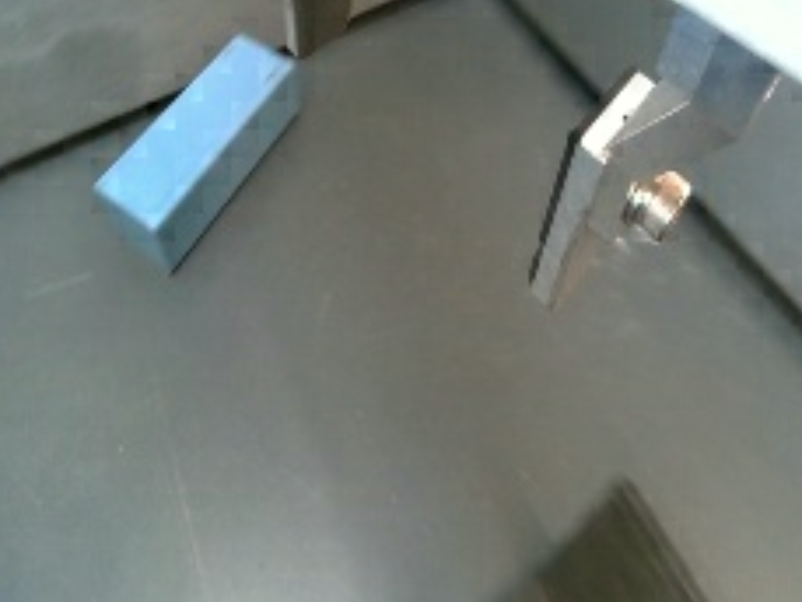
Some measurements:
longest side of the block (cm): 10
